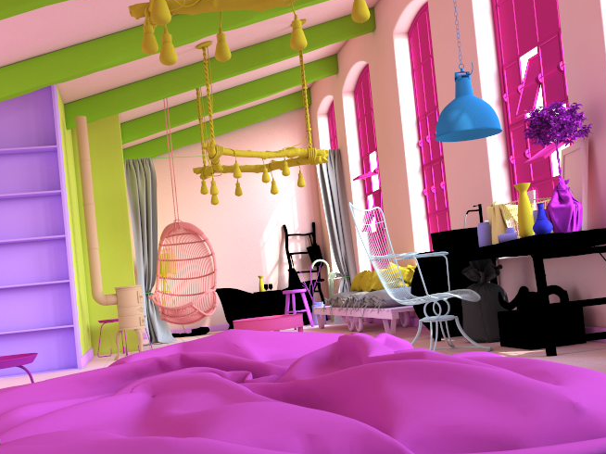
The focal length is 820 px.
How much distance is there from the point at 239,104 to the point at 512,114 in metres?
5.61

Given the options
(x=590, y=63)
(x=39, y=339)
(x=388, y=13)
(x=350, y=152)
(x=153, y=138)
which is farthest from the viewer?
(x=153, y=138)

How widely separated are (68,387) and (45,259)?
22.5ft

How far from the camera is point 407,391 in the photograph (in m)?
1.54

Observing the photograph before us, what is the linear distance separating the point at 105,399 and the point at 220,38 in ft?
12.2

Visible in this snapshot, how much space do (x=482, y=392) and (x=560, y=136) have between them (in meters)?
4.59

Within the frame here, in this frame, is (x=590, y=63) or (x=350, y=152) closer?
(x=590, y=63)

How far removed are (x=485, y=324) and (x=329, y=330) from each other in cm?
441

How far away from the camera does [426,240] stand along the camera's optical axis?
9.99m

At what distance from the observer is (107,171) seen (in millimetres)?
10870

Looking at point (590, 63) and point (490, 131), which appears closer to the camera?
point (590, 63)

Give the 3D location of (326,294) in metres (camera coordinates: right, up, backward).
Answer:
(0.42, -1.20, -14.63)

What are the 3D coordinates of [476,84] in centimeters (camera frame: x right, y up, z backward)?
(165, 134, -786)

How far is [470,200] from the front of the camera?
8204 mm

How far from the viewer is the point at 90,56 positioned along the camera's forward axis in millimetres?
7996

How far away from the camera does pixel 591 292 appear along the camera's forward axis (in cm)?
612

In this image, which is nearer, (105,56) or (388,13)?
(105,56)

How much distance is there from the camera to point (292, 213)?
48.0ft

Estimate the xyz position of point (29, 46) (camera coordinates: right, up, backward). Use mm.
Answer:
(-2492, 1636, -7583)

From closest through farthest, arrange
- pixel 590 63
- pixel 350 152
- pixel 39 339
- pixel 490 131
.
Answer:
pixel 590 63 < pixel 490 131 < pixel 39 339 < pixel 350 152

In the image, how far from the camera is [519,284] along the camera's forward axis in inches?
286

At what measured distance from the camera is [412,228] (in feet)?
32.7

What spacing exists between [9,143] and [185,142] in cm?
557
